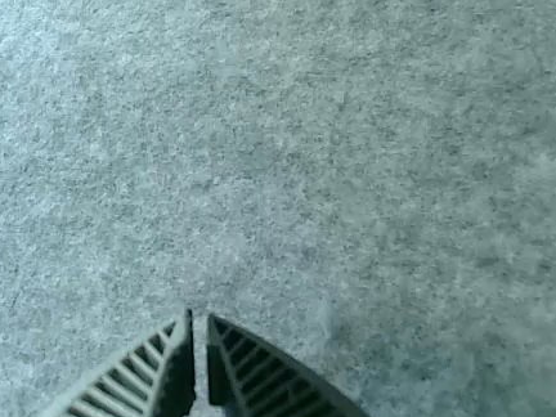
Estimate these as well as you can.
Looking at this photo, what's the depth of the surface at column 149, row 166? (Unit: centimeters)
20.1 centimeters

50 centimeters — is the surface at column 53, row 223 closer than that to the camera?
yes

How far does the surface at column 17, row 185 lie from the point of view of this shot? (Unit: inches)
8.6 inches

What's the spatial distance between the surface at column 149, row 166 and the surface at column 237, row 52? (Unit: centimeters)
5.1 centimeters

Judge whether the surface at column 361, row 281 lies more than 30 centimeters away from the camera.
no

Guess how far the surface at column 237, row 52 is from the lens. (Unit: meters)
0.208 meters

